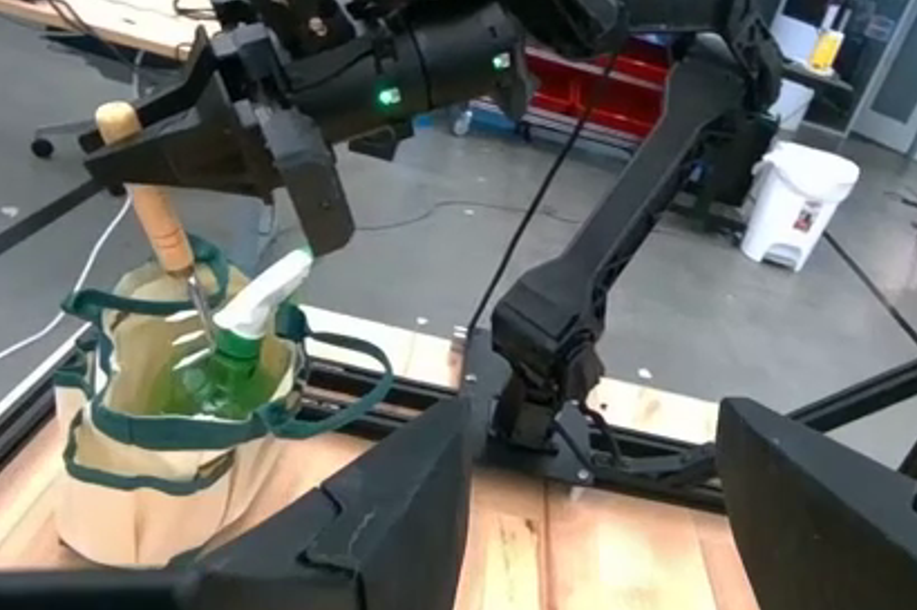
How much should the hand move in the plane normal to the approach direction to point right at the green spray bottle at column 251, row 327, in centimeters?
It's 19.8 cm left and 11.8 cm down in the gripper's frame.

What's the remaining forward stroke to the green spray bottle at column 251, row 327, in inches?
About 13.7 in along the axis.

